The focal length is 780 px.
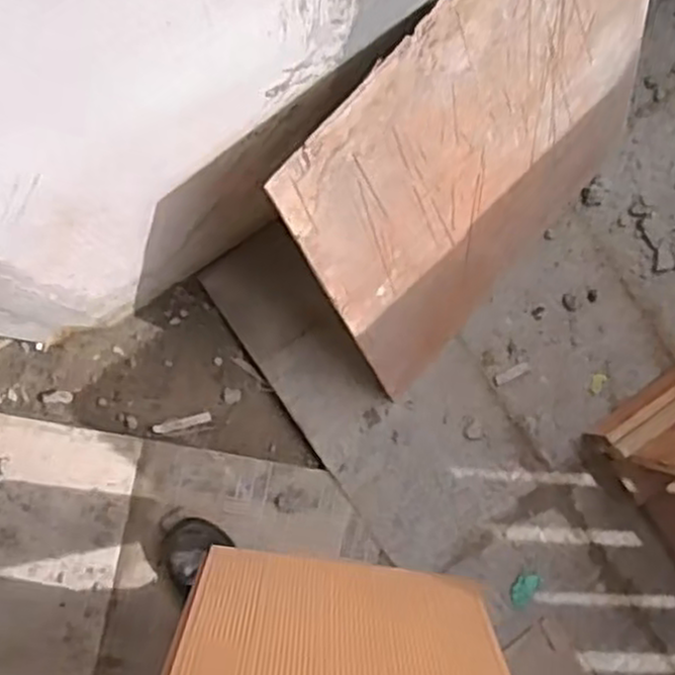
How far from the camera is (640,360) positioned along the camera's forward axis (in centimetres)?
130.3

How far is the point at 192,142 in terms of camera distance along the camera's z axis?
690 mm

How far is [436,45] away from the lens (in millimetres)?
726

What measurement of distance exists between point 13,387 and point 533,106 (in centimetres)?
86.1

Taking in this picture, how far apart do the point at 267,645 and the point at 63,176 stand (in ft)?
1.39

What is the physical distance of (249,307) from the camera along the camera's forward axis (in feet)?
4.11

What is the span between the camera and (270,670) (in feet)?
2.14

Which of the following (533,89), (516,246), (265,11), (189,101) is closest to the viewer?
(265,11)

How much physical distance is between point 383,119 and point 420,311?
1.379ft

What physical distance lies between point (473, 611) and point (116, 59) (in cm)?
61.1

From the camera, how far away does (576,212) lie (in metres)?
1.31

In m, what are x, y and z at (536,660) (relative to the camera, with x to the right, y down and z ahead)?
(0.327, 0.530, 1.243)

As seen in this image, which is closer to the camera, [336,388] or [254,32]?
[254,32]

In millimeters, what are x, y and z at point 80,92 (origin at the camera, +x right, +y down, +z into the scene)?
(-149, -142, 472)

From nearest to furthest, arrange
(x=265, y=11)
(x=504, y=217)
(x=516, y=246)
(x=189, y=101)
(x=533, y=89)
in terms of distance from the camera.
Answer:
(x=265, y=11) < (x=189, y=101) < (x=533, y=89) < (x=504, y=217) < (x=516, y=246)

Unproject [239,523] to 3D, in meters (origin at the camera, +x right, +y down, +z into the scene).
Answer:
(-0.148, 0.292, 1.217)

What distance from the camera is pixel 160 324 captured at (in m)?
1.25

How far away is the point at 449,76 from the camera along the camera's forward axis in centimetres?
77.7

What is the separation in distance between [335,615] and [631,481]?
27.98 inches

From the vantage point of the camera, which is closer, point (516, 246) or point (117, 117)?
point (117, 117)

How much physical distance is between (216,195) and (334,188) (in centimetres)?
19.5

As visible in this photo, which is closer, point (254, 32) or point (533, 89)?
point (254, 32)

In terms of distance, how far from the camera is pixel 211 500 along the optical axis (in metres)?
1.22
